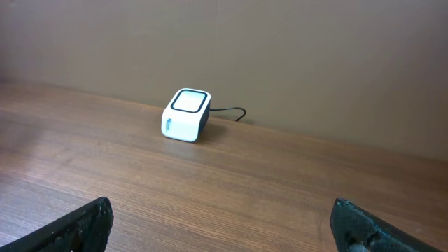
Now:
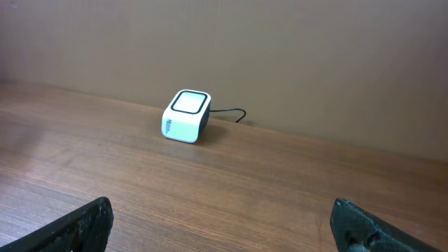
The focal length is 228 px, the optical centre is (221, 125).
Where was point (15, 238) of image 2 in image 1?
[15, 237]
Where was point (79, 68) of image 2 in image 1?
[79, 67]
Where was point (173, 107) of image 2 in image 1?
[173, 106]
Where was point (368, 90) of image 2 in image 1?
[368, 89]
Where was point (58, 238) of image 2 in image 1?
on the gripper
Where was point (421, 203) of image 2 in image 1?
[421, 202]
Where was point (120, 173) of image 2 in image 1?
[119, 172]
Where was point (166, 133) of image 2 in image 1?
[166, 132]
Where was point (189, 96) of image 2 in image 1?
[189, 94]
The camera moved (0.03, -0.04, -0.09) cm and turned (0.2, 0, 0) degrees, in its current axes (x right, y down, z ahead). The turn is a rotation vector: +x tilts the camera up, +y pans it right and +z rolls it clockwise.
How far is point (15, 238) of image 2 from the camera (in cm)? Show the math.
Same point in image 1: (15, 237)
Lens distortion: small
Without the rotation = (15, 237) rotated by (-0.2, 0, 0) degrees = (15, 238)
Parallax in x = 15 - 15 = 0 px, too small to triangulate
Estimated depth: about 27.2 cm
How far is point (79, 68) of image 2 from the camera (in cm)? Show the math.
Same point in image 1: (79, 67)
Lens distortion: small
Without the rotation = (79, 67) rotated by (-0.2, 0, 0) degrees = (79, 68)
Parallax in x = 79 - 79 = 0 px, too small to triangulate
Estimated depth: about 73.9 cm
